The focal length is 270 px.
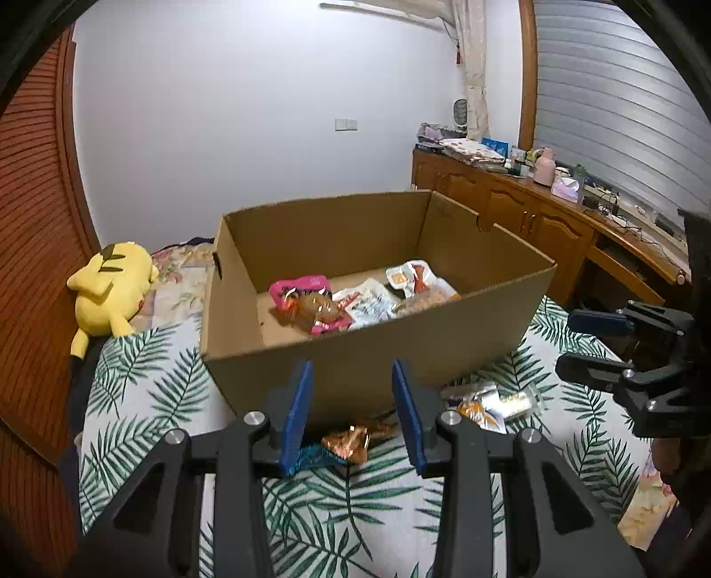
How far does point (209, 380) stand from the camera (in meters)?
0.255

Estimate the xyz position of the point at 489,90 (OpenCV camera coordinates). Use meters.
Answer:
(1.039, -1.560, 1.442)

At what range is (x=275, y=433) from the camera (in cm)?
7.3

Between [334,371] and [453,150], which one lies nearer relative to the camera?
[334,371]

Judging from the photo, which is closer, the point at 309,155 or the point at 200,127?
the point at 200,127

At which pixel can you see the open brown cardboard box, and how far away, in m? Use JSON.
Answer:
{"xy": [356, 347], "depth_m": 0.159}

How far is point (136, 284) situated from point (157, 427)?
2.382 ft

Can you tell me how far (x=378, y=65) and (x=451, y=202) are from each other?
1922 mm

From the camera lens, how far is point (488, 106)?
1.527 m

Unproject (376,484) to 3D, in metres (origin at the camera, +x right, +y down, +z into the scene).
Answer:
(0.018, 0.150, 0.180)

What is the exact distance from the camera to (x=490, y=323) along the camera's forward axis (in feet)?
0.695

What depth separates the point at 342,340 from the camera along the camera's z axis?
0.491 ft

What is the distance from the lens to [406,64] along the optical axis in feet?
4.985

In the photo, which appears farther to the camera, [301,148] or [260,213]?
[301,148]

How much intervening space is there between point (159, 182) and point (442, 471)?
2.031 m

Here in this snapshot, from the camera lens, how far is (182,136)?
128.0 centimetres

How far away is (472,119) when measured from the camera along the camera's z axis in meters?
1.574

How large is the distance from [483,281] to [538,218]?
4.080ft
